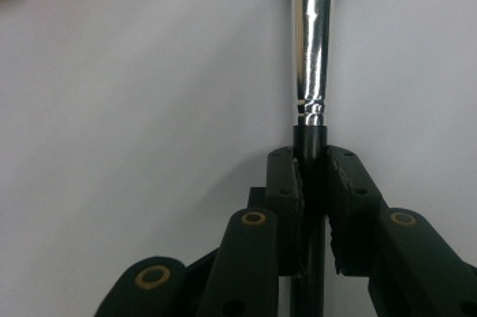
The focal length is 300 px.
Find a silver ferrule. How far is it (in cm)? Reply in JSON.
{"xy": [306, 74], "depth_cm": 8.8}
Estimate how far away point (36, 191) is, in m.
0.118
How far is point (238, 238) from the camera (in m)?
0.061
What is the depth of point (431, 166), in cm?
11.1
